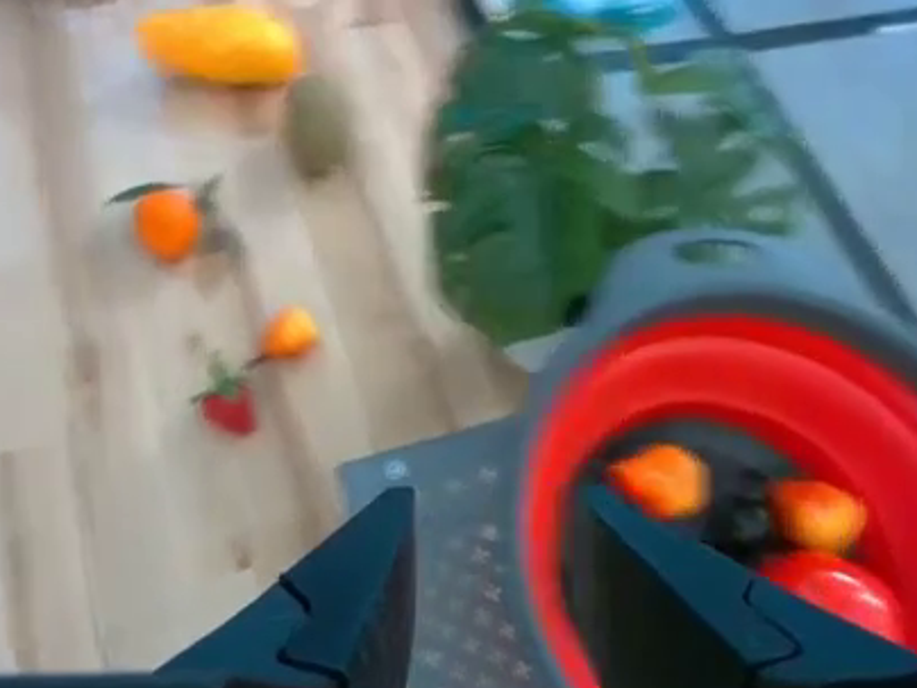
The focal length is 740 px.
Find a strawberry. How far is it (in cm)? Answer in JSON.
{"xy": [228, 407], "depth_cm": 44.6}
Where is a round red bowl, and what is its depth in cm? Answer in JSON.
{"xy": [752, 371], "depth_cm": 30.5}
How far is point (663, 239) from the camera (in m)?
0.28
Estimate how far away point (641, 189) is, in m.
0.30
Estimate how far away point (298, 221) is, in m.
0.53
